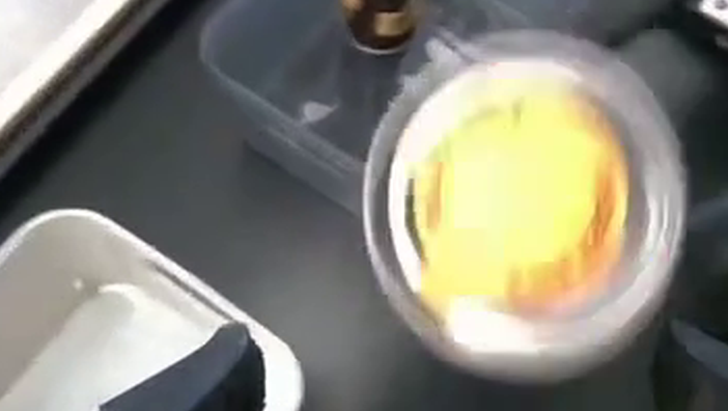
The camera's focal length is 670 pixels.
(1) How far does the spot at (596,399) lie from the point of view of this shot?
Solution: Around 35.2cm.
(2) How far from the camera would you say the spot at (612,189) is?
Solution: Around 11.0cm.
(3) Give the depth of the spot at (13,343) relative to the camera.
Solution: Around 31.4cm.
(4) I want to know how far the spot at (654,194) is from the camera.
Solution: Around 11.1cm.
